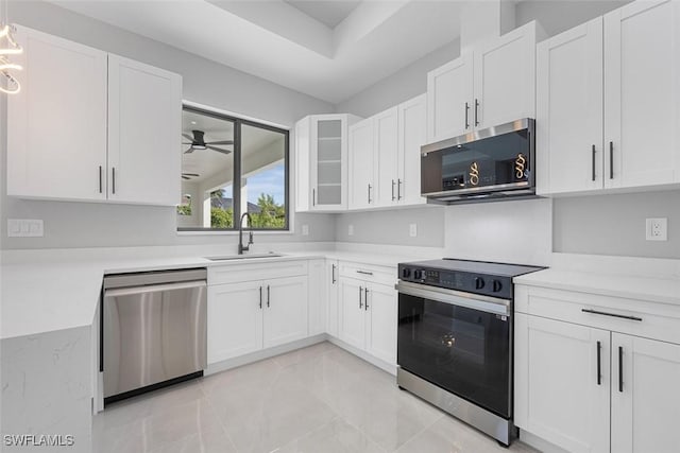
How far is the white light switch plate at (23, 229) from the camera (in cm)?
218.2
